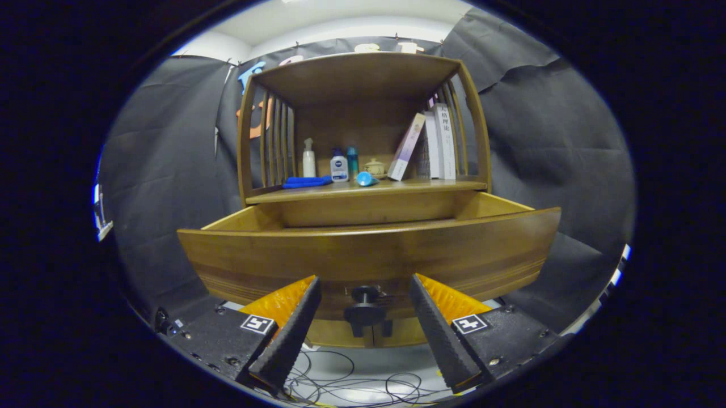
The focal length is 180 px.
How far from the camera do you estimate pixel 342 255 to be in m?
0.143

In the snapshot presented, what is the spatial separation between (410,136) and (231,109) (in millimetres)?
1234

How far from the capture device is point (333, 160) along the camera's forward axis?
640 mm

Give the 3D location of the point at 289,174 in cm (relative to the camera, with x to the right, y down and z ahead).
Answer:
(-30.6, -14.3, 65.7)

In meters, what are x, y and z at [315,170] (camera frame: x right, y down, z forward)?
(-0.208, -0.161, 0.695)

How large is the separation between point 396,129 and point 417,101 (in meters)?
0.176

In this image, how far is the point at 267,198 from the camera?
0.357 meters

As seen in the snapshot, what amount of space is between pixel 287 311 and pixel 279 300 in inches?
0.57

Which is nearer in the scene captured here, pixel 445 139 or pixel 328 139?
pixel 445 139

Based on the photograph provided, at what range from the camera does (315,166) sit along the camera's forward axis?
2.271ft

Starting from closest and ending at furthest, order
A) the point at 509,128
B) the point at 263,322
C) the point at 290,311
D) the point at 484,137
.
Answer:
1. the point at 263,322
2. the point at 290,311
3. the point at 484,137
4. the point at 509,128

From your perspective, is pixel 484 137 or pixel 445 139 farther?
pixel 445 139

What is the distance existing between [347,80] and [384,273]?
22.54 inches

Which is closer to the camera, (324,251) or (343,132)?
(324,251)

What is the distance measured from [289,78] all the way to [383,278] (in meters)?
0.561

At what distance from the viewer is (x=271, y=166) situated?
48.3cm

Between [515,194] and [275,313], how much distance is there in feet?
3.172

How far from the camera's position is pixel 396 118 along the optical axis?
2.132 ft

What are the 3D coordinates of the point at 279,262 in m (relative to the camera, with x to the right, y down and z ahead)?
(-0.080, 0.059, 0.145)

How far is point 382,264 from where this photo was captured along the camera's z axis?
14.6 cm

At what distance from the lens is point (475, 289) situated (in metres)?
0.159

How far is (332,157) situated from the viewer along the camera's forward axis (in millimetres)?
684

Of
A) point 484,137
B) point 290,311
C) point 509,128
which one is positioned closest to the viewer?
point 290,311
